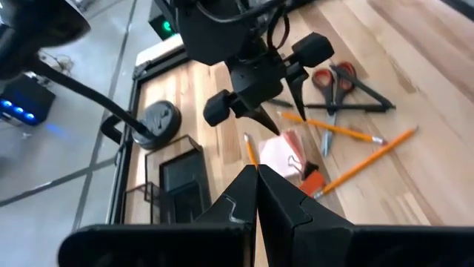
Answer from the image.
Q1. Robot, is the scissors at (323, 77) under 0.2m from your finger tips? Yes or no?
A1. no

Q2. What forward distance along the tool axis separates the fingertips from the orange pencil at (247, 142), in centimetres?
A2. 33.5cm

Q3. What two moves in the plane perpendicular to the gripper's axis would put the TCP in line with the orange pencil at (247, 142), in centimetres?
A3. right by 0.6cm and down by 11.4cm

